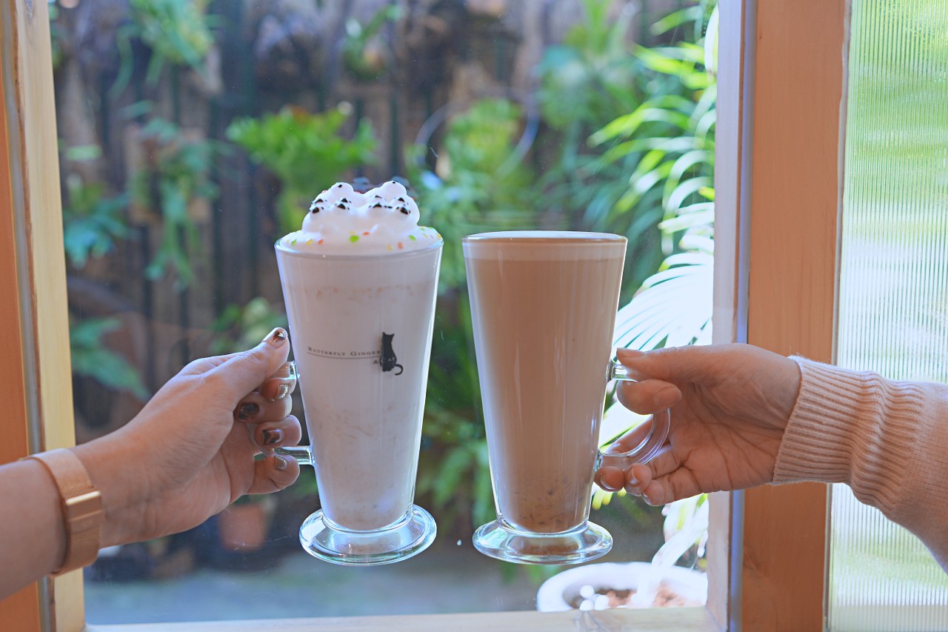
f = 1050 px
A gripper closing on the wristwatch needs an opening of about 17mm.
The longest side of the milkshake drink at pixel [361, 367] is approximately 170mm.
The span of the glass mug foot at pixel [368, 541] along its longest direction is 64mm.
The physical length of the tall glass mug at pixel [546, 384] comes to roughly 154mm.
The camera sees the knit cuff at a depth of 531mm.
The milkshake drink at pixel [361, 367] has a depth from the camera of 475mm.
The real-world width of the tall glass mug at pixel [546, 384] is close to 87mm.
